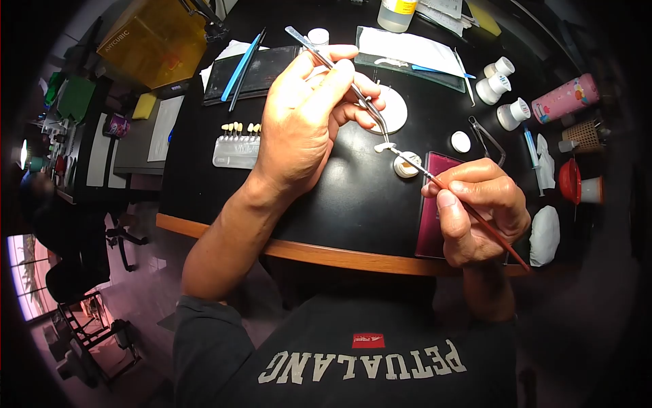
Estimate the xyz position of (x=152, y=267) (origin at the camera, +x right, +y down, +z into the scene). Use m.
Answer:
(-1.298, 0.418, 1.105)

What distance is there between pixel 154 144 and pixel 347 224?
0.635m

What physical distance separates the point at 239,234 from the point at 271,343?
0.667 feet

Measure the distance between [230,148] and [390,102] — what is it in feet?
0.775

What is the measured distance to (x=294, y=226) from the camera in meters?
0.273

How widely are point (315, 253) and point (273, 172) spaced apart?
0.484ft

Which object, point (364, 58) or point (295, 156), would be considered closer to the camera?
point (295, 156)

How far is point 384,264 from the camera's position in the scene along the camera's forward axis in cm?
26.8

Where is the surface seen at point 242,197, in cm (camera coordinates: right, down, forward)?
(-7.3, -1.2, 17.0)

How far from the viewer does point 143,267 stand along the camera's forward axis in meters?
1.085

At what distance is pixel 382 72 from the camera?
26.6cm

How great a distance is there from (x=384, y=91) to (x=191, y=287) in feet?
1.273

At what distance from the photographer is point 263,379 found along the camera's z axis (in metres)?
0.183

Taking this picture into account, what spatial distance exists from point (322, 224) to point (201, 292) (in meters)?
0.193

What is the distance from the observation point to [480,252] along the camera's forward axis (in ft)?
0.440

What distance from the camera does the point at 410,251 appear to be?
26.8 centimetres

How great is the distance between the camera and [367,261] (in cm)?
26.7

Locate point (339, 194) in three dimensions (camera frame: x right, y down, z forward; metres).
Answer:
(0.017, -0.021, 0.272)

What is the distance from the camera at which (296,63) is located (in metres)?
0.144
